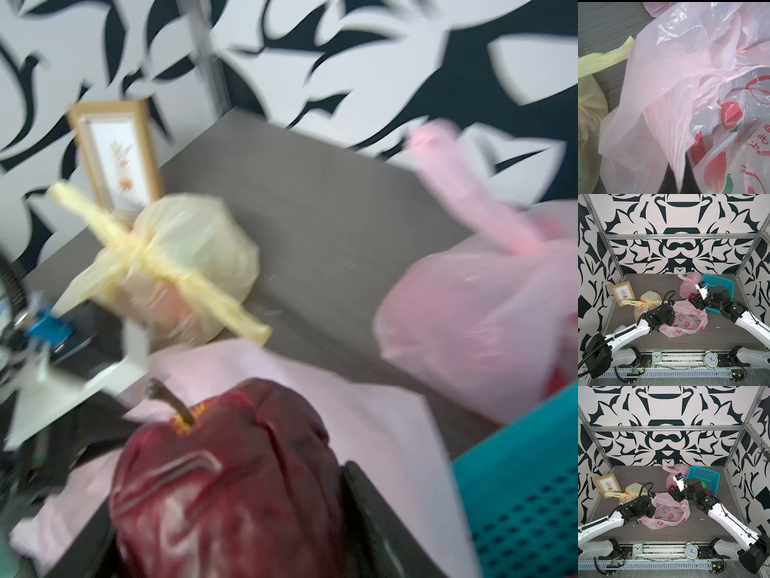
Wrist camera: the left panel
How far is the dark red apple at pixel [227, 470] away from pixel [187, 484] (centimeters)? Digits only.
0.8
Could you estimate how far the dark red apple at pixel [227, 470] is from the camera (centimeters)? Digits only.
6.1
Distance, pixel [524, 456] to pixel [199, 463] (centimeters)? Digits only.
28.4
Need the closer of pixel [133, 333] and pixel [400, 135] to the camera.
pixel [133, 333]
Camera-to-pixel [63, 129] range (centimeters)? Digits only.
55.1
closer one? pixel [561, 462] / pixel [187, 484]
pixel [187, 484]
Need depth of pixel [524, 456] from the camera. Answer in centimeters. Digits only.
25.8
